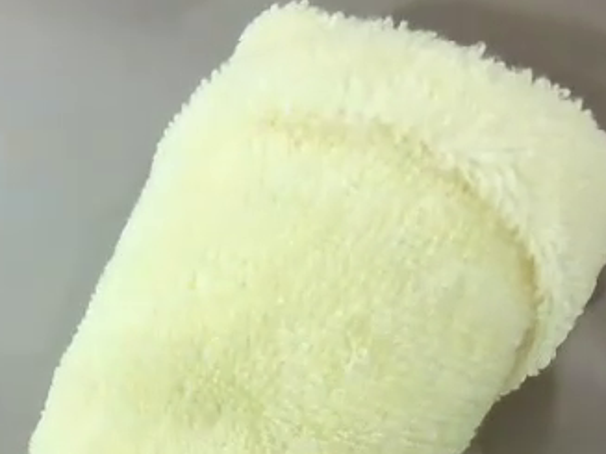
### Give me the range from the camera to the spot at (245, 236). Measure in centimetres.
10.6 cm from the camera.

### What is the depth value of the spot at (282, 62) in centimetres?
Estimated at 11.2 cm.

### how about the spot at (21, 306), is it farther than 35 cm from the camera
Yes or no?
no

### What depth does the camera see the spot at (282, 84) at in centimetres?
It's 11.1 cm away.

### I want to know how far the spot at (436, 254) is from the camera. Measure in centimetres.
Roughly 10.3 cm.

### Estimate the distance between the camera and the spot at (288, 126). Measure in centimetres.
Estimated at 10.9 cm.

